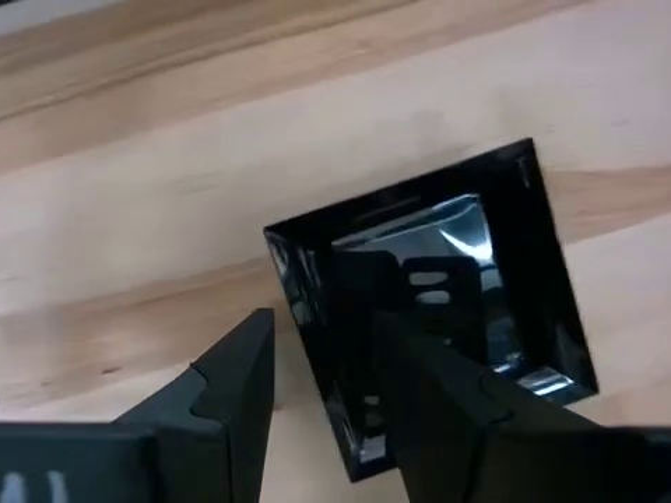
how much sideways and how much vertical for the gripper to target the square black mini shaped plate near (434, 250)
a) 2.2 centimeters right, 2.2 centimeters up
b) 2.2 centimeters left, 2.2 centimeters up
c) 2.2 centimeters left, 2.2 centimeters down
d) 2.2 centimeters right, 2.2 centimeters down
a)
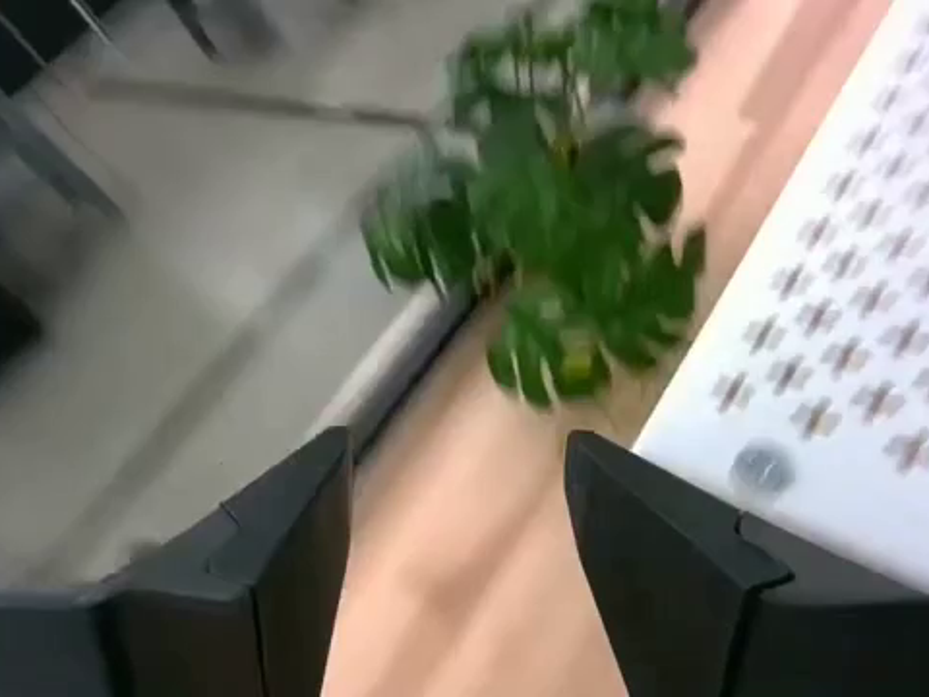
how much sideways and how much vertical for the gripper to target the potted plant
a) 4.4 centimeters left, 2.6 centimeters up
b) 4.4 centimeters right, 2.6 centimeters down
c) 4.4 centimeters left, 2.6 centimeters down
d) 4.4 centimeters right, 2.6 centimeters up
d)
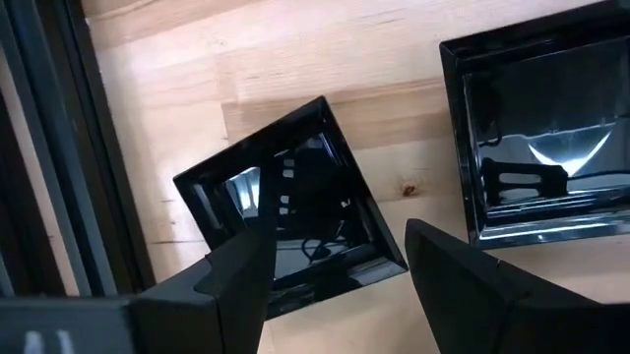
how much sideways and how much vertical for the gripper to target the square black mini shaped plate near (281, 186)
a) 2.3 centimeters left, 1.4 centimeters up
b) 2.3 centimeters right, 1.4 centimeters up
a)
